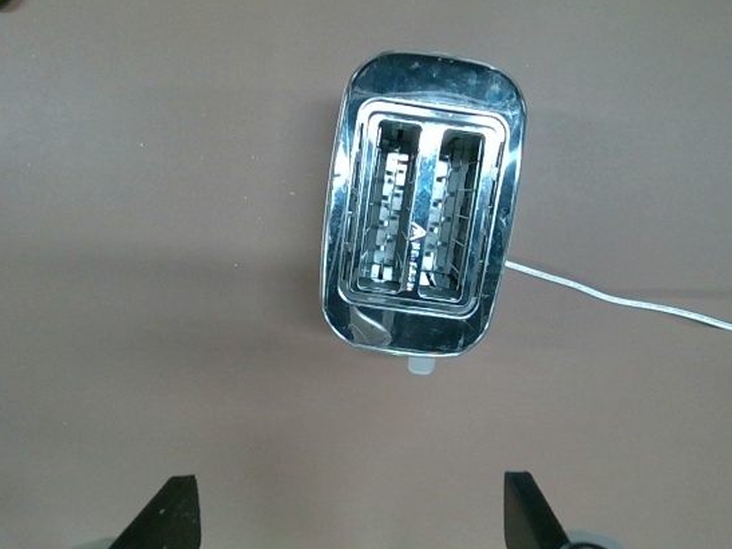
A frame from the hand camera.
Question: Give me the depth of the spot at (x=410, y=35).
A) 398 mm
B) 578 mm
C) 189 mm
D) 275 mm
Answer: B

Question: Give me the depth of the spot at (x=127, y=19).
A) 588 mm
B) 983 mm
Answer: A

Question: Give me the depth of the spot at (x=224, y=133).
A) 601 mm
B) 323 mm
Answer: A

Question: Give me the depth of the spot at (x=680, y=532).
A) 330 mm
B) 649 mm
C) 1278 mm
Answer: B

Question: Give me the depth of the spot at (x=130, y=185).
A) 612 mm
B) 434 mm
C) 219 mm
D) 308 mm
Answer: A

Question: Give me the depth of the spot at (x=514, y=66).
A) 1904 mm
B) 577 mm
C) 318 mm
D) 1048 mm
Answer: B

